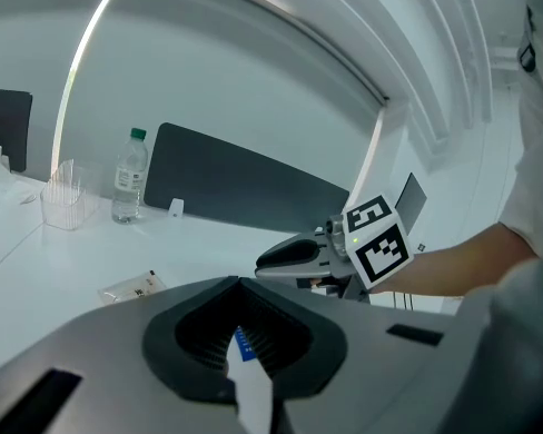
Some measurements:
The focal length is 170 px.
For this image, determine the depth of pixel (x=325, y=79). (Unit: centimetres) Format: JSON
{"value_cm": 75.5}
For this image, determine the depth of pixel (x=277, y=234). (Unit: centimetres) Format: JSON
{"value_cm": 63.7}
For this image, determine the depth of pixel (x=345, y=279). (Unit: centimetres) Format: JSON
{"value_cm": 19.4}
For this image, determine the depth of pixel (x=141, y=258). (Unit: centimetres) Format: JSON
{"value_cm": 25.1}
For this image, determine the depth of pixel (x=132, y=254). (Unit: centimetres) Format: JSON
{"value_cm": 24.7}
For this image, determine the depth of pixel (x=176, y=126). (Unit: centimetres) Format: JSON
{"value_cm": 33.2}
Give me the depth of pixel (x=218, y=142). (Unit: centimetres) Format: JSON
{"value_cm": 40.4}
